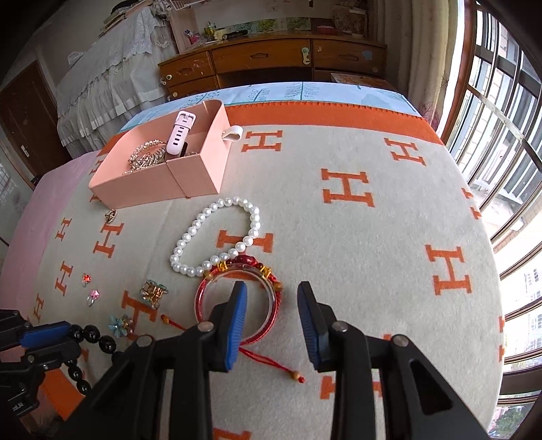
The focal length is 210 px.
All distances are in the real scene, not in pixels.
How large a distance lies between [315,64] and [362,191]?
907 mm

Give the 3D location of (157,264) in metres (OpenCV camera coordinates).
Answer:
(-0.099, 0.027, 0.159)

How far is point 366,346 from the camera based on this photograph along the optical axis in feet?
0.212

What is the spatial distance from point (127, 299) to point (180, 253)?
69mm

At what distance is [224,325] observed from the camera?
0.260 feet

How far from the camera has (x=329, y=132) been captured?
0.223m

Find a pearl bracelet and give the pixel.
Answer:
(216,237)

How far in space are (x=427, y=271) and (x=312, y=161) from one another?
0.147 m

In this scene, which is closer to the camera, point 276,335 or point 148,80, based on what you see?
point 276,335

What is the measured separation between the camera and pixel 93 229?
0.649 ft

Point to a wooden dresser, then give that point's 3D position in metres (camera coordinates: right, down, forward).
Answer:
(271,61), at (-0.003, -0.804, 0.720)

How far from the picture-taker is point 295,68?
0.755 m

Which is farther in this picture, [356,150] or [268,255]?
[356,150]

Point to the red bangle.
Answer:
(236, 277)

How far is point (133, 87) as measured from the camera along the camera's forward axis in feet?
2.542

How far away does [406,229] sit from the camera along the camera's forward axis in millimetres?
146

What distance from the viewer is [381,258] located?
0.452ft

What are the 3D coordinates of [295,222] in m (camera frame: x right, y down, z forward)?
(0.019, -0.008, 0.163)

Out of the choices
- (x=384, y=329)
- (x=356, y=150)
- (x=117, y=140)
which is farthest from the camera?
(x=117, y=140)

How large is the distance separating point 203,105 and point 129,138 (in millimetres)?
131
